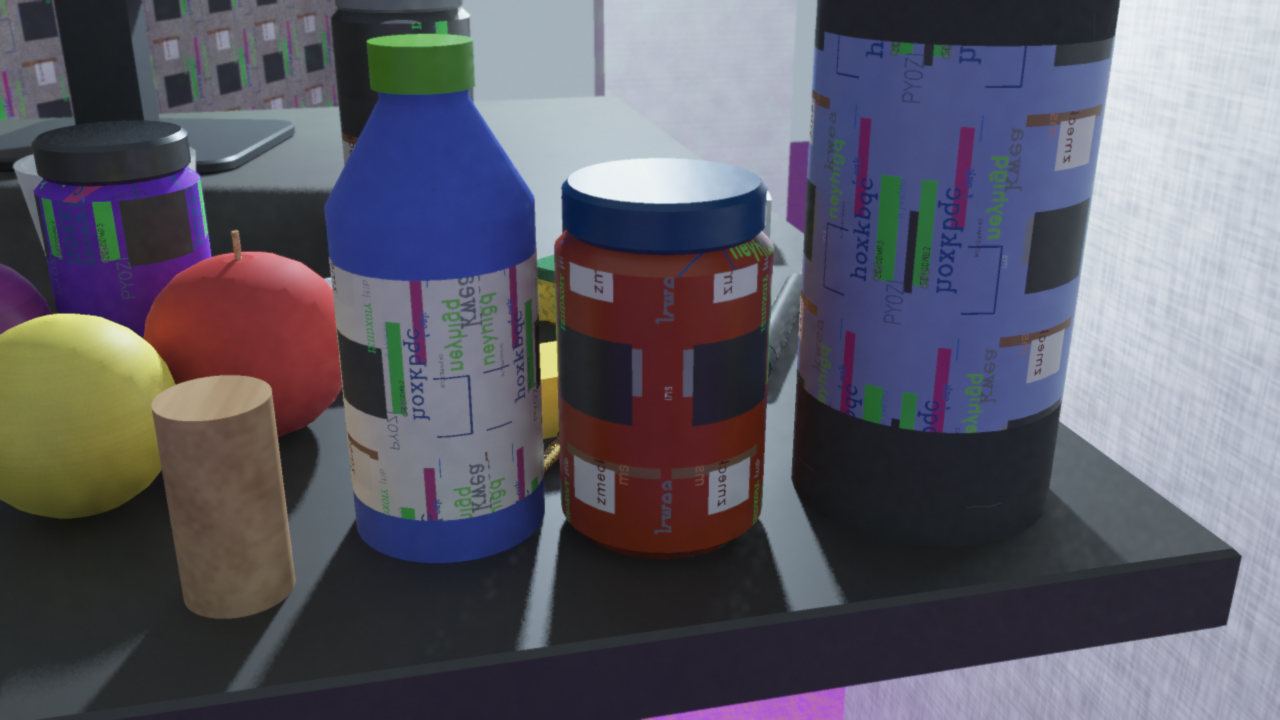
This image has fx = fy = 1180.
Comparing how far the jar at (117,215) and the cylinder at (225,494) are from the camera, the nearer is the cylinder.
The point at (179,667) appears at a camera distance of 31.7 centimetres.
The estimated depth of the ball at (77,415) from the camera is 35.8 centimetres.
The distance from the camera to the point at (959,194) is 33.3 centimetres.
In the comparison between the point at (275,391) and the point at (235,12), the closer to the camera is the point at (275,391).
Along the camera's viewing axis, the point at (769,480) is 41.7 centimetres out.
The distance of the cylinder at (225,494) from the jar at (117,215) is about 17.0 centimetres.
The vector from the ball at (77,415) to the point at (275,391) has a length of 7.2 centimetres.
